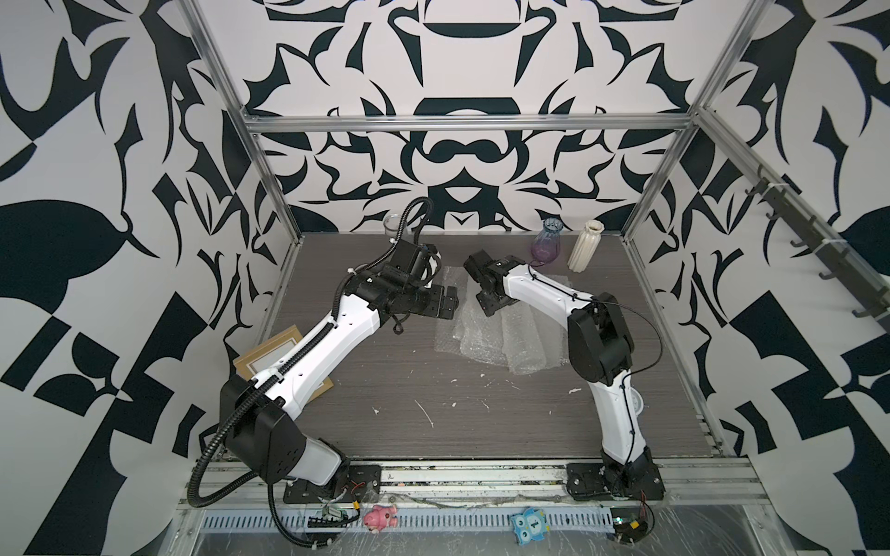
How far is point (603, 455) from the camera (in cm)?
68.4
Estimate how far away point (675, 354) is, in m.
1.006
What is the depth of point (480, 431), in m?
0.829
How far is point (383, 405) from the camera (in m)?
0.861
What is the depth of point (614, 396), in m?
0.599
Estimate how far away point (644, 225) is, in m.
1.198
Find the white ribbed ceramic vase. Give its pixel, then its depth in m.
(588, 242), 1.018 m
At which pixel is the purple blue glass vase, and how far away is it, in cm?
(548, 242), 107.3 cm
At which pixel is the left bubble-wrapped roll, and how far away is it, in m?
(520, 349), 0.865 m
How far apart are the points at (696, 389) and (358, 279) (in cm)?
94.6
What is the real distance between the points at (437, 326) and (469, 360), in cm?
13.4
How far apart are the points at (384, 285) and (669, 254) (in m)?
0.926
